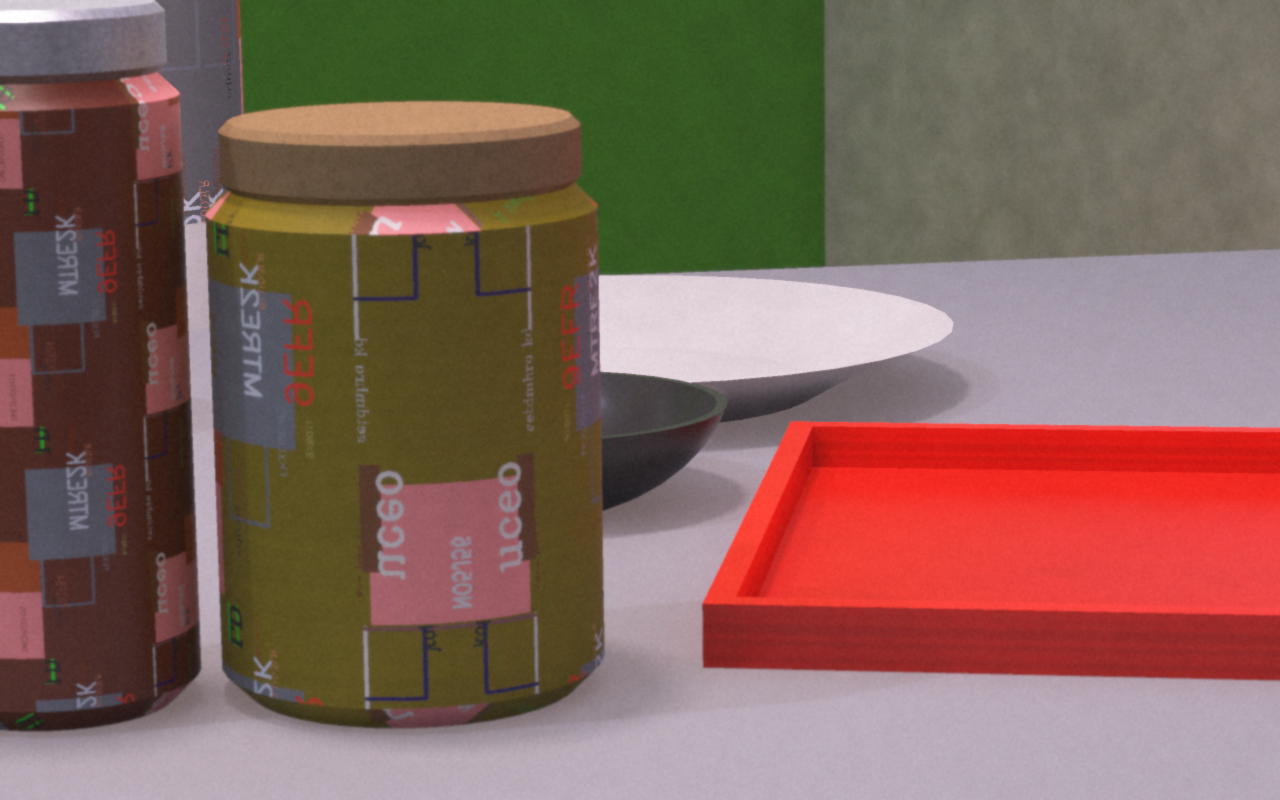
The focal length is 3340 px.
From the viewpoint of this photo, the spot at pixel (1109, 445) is 955mm away.
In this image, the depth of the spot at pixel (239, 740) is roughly 707mm.
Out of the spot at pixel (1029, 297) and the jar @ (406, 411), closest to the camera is the jar @ (406, 411).
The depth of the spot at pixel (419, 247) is 690mm.
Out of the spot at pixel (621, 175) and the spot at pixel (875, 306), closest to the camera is the spot at pixel (875, 306).
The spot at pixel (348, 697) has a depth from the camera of 709mm.
